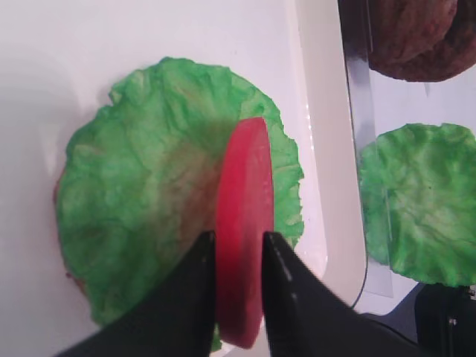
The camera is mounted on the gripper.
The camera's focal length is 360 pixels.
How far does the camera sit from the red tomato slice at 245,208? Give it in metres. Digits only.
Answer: 0.103
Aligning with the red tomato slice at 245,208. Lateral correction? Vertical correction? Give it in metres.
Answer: 0.001 right; 0.020 up
